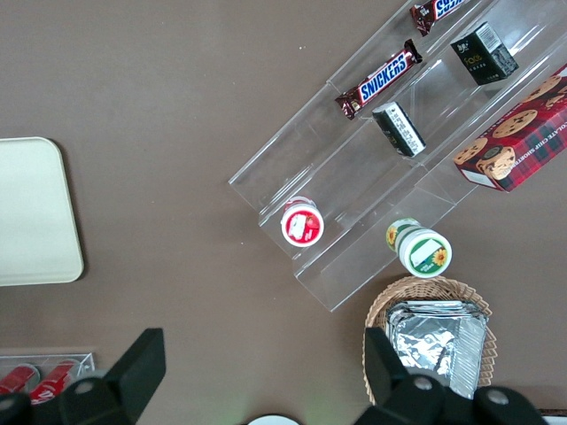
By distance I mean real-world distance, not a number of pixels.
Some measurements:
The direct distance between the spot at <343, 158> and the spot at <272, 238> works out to 18.1 centimeters.
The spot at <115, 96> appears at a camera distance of 56.3 centimeters.
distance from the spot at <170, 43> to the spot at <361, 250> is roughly 43.3 centimeters
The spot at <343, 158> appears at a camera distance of 58.8 centimeters.
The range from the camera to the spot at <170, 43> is 54.4 centimeters.
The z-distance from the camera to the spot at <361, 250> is 54.2 centimeters.
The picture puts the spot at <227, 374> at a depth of 68.7 centimeters.
